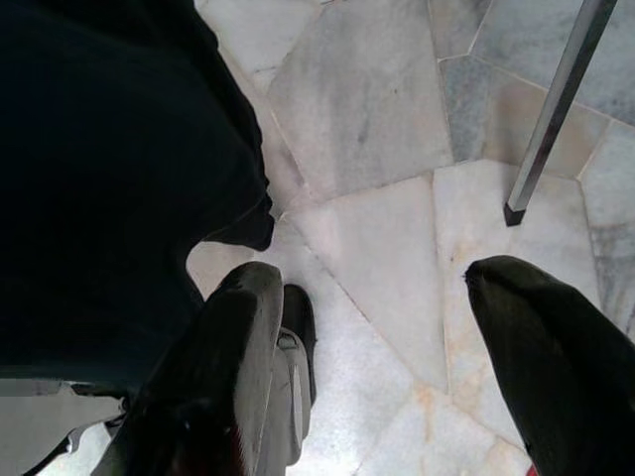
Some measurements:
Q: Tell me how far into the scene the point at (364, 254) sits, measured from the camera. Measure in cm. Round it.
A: The point at (364, 254) lies at roughly 64 cm from the camera.
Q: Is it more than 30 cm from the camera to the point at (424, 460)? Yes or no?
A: yes
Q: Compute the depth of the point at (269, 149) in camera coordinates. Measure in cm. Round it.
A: The estimated depth of the point at (269, 149) from the camera is 65 cm.
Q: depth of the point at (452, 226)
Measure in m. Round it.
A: In camera coordinates, the point at (452, 226) has a depth of 0.64 m.
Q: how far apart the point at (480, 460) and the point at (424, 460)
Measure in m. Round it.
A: The straight-line distance between the point at (480, 460) and the point at (424, 460) is 0.09 m.
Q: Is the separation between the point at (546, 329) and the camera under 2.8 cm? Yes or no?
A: no
